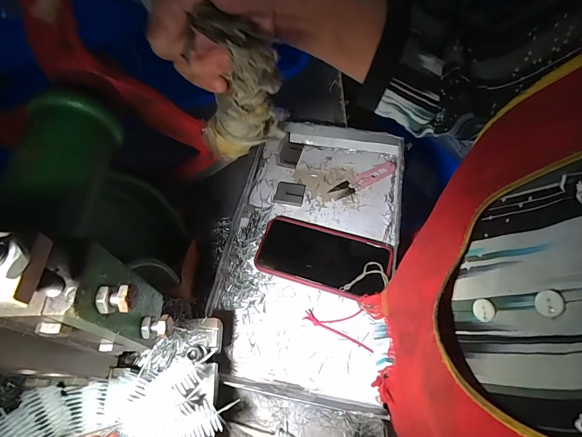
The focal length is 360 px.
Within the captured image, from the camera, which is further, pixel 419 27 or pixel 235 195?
pixel 235 195

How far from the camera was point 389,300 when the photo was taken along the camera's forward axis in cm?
30.9

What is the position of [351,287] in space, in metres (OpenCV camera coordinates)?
(0.070, 0.080, 0.414)

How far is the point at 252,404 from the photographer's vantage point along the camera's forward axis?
38.0cm

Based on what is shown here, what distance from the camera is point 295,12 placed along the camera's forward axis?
25.6 cm

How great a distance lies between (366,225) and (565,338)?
1.018 ft

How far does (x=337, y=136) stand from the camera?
0.530m

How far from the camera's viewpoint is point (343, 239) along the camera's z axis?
45.0cm

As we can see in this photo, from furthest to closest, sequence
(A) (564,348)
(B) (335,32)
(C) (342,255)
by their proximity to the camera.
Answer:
(C) (342,255) > (B) (335,32) > (A) (564,348)

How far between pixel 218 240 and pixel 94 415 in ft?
0.782

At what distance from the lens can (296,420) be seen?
371 mm

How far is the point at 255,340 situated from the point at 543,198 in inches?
12.24

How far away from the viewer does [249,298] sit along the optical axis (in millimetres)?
427

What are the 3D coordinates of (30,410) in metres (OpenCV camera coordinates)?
(-0.194, 0.143, 0.265)

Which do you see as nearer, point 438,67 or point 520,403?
point 520,403

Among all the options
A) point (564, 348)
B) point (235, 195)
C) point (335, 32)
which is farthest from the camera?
point (235, 195)

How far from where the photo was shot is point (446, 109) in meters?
0.334

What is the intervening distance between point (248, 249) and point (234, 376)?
15.1 centimetres

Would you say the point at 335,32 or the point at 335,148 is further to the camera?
the point at 335,148

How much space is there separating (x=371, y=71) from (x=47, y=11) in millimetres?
245

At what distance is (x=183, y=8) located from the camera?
20.7cm

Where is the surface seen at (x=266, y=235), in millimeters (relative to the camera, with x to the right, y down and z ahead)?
(-31, 21, 450)

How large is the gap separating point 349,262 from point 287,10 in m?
0.277
